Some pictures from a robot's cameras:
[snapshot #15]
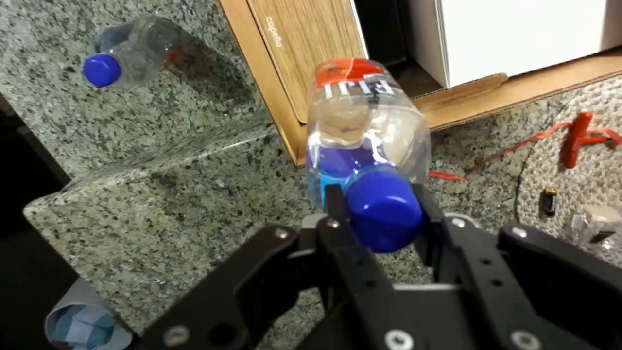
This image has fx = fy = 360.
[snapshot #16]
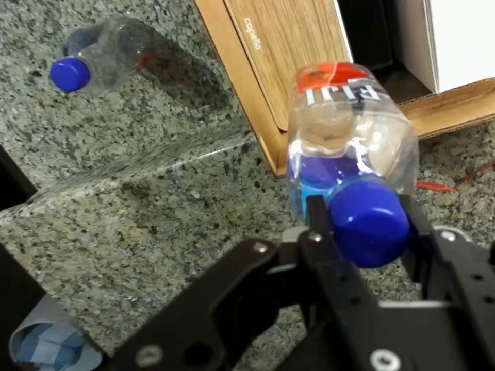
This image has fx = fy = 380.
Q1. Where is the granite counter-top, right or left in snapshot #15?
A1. left

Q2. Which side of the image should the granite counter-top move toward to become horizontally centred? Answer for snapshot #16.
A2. right

